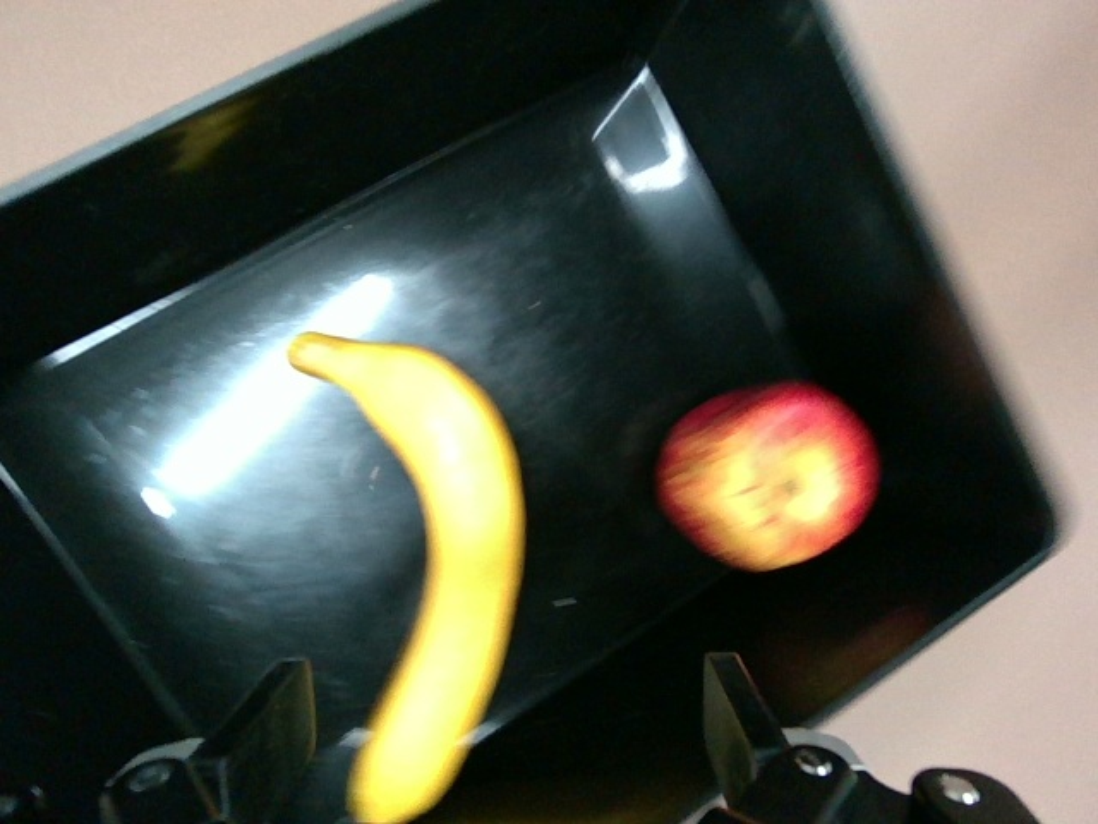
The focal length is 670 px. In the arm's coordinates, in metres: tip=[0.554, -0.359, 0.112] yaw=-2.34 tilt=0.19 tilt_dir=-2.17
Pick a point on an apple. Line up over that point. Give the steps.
Apple: pixel (767, 471)
Spot straight below the gripper: (485, 577)
Error right in the picture: about 0.098 m
Error up in the picture: about 0.039 m
Picture right, in the arm's axes = (cos(yaw), sin(yaw)) = (cos(-2.34), sin(-2.34)) = (-0.696, -0.718)
Picture up, in the arm's axes = (-sin(yaw), cos(yaw)) = (0.718, -0.696)
Move = error right * picture right + error up * picture up = 0.098 * (-0.696, -0.718) + 0.039 * (0.718, -0.696) = (-0.040, -0.098) m
Target = tip + move = (0.554, -0.359) + (-0.040, -0.098) = (0.514, -0.457) m
Length of the move = sqrt((-0.040)^2 + (-0.098)^2) = 0.106 m
Lined up before moving (within 0.02 m)? 0.106 >= 0.02, so no
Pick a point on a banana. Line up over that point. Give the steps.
Banana: pixel (436, 419)
Spot straight below the gripper: (485, 577)
Error right in the picture: about -0.016 m
Error up in the picture: about 0.058 m
Picture right, in the arm's axes = (cos(yaw), sin(yaw)) = (cos(-2.34), sin(-2.34)) = (-0.696, -0.718)
Picture up, in the arm's axes = (-sin(yaw), cos(yaw)) = (0.718, -0.696)
Move = error right * picture right + error up * picture up = -0.016 * (-0.696, -0.718) + 0.058 * (0.718, -0.696) = (0.053, -0.029) m
Target = tip + move = (0.554, -0.359) + (0.053, -0.029) = (0.607, -0.388) m
Length of the move = sqrt(0.053^2 + (-0.029)^2) = 0.060 m
Lined up before moving (within 0.02 m)? 0.060 >= 0.02, so no
